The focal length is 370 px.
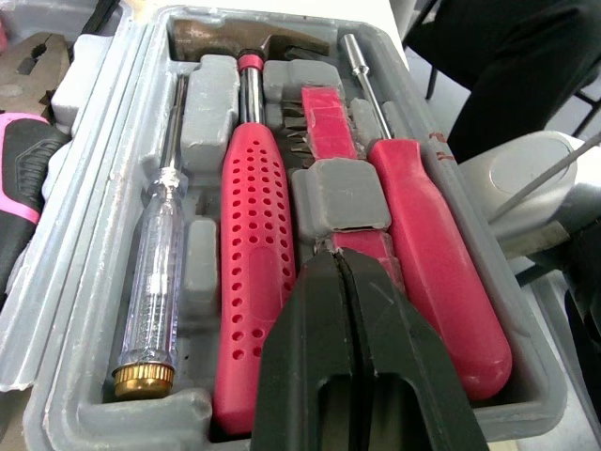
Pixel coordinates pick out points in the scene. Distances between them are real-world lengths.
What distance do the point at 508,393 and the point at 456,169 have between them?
0.250 ft

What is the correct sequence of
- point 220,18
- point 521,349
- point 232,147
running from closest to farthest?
point 521,349 → point 232,147 → point 220,18

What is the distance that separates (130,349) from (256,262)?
1.41 inches

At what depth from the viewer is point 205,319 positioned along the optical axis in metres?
0.098

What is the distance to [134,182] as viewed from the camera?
112mm

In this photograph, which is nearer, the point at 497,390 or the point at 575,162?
the point at 497,390

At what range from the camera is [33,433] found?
70 mm

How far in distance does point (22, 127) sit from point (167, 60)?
6.5cm

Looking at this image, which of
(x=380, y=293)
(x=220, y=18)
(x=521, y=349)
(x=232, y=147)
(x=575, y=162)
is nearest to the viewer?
(x=380, y=293)

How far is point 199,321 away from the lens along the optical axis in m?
0.098

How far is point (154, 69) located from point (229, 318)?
108 mm

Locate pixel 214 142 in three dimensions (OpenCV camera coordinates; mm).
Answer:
(-30, -29, 124)

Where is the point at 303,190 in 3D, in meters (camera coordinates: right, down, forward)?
(0.000, -0.012, 0.118)

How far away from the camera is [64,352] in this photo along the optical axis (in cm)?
7.9

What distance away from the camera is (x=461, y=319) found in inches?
3.55

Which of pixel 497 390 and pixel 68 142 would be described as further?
pixel 68 142

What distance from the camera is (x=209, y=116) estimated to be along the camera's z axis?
0.431 ft

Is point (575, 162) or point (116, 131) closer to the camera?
point (116, 131)

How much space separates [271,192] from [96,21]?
0.122m

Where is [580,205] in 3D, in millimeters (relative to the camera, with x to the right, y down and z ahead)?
(169, -14, 223)

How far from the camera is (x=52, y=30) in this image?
15.7 cm

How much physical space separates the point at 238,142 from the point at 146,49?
65mm

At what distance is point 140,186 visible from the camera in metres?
0.114
